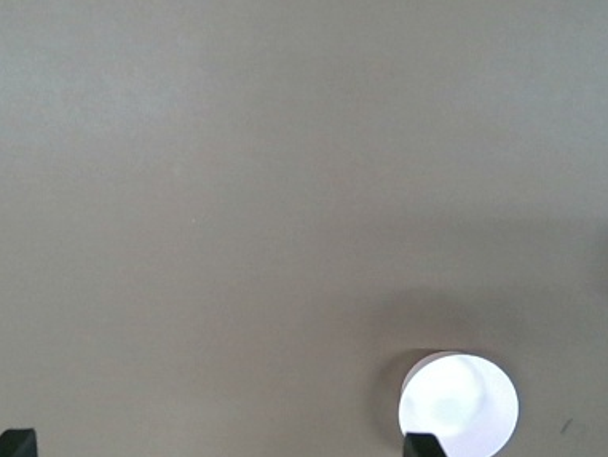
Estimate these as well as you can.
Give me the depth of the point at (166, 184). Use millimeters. 623 millimeters
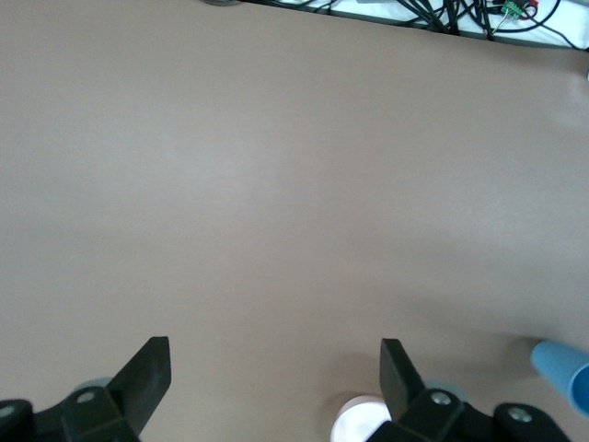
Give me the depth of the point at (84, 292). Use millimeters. 612 millimeters
